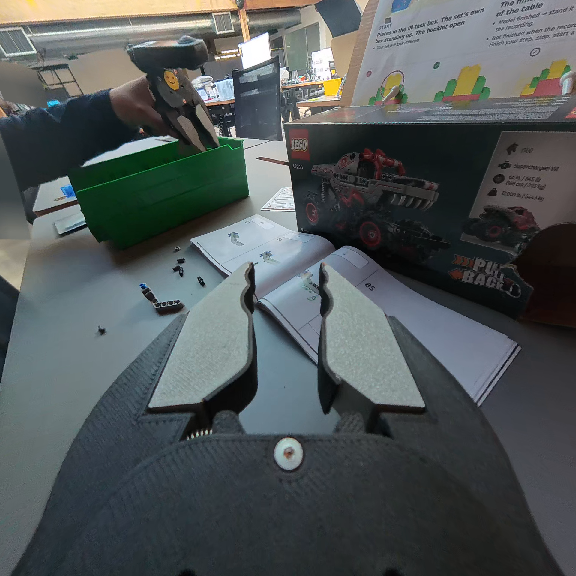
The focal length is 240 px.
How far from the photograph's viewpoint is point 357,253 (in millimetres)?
271

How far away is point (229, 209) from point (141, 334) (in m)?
0.298

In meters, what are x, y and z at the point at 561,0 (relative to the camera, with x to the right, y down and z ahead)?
(0.238, -0.251, 0.211)

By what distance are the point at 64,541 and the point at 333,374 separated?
6.2cm

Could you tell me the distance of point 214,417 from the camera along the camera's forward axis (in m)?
0.065

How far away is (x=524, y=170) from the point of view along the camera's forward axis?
15.2 cm

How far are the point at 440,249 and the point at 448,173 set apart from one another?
0.064 m

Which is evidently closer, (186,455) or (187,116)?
(186,455)

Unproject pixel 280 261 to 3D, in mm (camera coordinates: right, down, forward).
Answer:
(-9, -32, 291)

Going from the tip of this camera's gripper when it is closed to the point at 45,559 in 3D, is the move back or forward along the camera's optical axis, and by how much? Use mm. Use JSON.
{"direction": "back", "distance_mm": 113}

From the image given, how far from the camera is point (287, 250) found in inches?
12.24

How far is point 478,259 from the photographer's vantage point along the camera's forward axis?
0.648ft

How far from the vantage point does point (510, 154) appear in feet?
0.498

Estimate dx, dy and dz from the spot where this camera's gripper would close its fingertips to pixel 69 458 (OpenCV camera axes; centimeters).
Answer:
(-4.7, 5.1, -10.1)

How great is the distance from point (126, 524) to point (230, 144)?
1.833ft

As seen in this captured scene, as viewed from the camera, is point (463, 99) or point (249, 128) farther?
point (249, 128)

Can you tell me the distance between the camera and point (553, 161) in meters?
0.141

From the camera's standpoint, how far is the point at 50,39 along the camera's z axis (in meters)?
4.884

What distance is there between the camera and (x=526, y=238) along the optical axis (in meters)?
0.168

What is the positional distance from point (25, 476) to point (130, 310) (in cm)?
16.0

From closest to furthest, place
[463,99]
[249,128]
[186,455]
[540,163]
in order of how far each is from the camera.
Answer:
1. [186,455]
2. [540,163]
3. [463,99]
4. [249,128]

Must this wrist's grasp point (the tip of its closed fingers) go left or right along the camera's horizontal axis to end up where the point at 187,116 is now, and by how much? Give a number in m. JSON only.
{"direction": "left", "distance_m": 0.185}

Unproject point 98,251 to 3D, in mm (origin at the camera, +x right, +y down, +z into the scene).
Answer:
(-328, -63, 419)

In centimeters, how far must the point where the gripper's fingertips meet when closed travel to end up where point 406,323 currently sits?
13.3

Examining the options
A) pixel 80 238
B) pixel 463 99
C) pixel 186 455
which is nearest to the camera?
pixel 186 455

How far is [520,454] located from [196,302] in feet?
0.956

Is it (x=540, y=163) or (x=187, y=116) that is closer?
(x=540, y=163)
